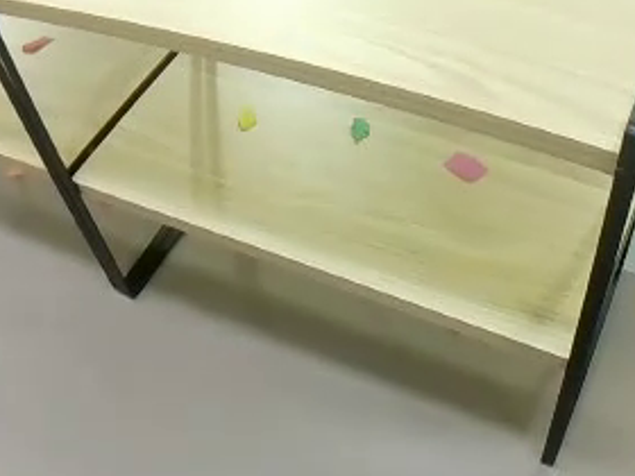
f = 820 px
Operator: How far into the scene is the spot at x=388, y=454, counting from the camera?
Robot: 61.7 centimetres
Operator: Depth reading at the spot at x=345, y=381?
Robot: 66.0 centimetres
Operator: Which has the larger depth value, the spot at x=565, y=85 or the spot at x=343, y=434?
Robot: the spot at x=343, y=434
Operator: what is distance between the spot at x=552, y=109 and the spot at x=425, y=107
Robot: 5.9 centimetres
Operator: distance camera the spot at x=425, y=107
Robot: 37.8 centimetres
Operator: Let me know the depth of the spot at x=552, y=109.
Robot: 35.6 centimetres
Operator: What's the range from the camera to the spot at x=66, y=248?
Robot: 78.7 centimetres
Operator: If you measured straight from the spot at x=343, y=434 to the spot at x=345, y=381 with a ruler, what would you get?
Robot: 4.7 centimetres
